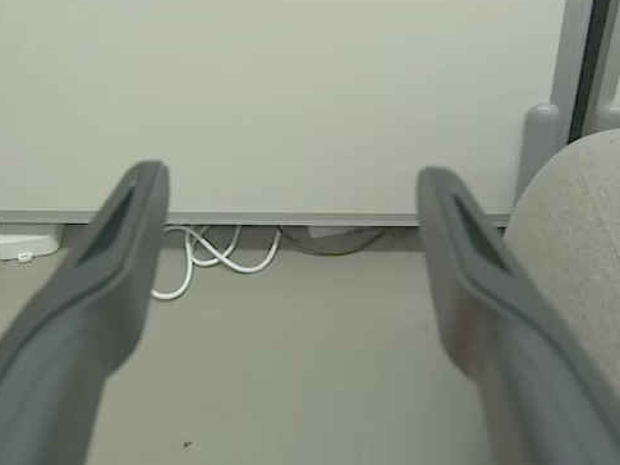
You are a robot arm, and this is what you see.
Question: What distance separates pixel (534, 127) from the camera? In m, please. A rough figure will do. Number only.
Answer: 0.74

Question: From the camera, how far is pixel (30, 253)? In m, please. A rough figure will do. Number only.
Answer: 0.91

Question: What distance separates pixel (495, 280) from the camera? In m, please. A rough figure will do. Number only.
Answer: 0.08

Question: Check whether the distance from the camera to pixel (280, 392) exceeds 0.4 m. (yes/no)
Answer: Yes.

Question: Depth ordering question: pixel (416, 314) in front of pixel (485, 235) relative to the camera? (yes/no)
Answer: No.

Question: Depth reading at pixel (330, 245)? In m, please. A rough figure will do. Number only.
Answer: 0.90

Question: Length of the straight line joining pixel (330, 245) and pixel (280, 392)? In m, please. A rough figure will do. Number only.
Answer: 0.25

